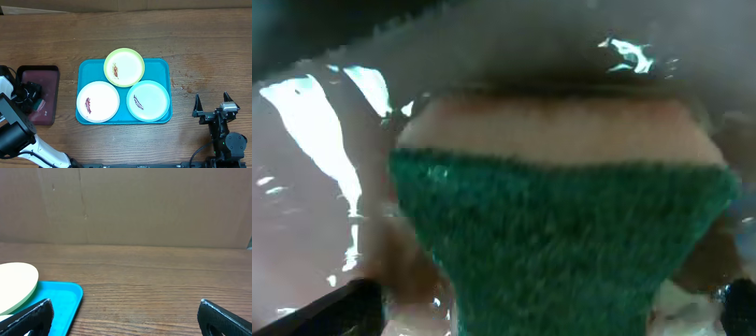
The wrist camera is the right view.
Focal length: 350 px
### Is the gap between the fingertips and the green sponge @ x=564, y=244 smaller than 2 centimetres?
No.

